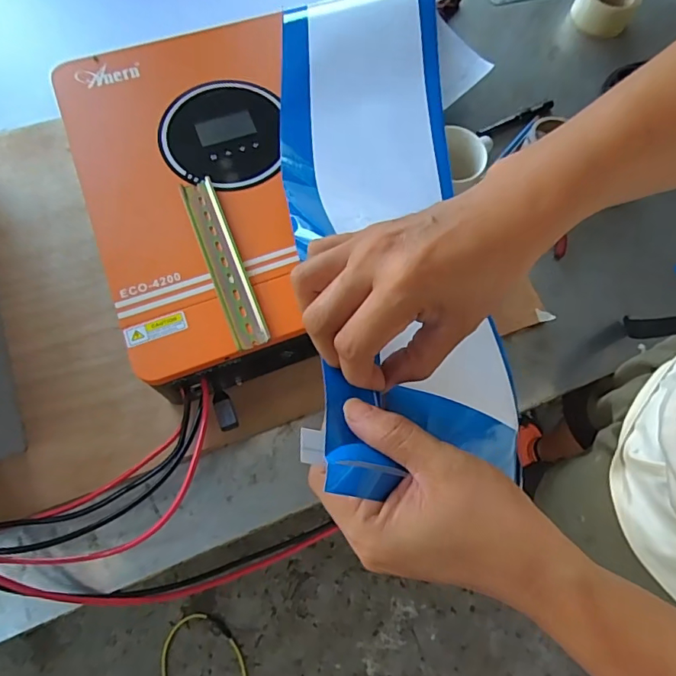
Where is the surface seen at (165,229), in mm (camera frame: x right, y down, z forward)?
(-190, -120, 539)

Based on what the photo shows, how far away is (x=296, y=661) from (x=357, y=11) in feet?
4.277

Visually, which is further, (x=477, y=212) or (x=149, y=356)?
(x=149, y=356)

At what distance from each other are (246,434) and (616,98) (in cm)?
47.6

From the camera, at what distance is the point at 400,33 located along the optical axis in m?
0.637

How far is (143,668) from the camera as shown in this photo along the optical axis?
1.152 metres

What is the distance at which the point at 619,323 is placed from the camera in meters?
0.671

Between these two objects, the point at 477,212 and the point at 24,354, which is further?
the point at 24,354

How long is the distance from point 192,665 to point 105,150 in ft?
3.719

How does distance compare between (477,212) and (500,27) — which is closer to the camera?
(477,212)

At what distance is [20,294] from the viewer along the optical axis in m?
0.605

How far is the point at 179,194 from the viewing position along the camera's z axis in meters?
0.544

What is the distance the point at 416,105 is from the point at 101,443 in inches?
21.51

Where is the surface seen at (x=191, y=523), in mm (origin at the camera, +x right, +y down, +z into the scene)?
(-164, 207, 548)

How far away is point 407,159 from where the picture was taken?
589 millimetres

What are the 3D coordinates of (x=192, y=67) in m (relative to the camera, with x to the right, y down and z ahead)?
(-0.178, -0.332, 0.600)

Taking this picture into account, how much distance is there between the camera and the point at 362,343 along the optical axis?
253 mm

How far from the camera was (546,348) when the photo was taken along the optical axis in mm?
644

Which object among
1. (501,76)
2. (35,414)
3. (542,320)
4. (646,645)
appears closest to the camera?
(646,645)

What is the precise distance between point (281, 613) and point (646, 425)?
1.026m

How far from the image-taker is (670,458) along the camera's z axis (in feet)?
1.297

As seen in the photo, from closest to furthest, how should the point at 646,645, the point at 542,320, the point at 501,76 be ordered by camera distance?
the point at 646,645
the point at 542,320
the point at 501,76

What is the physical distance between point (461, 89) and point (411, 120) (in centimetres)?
19.3
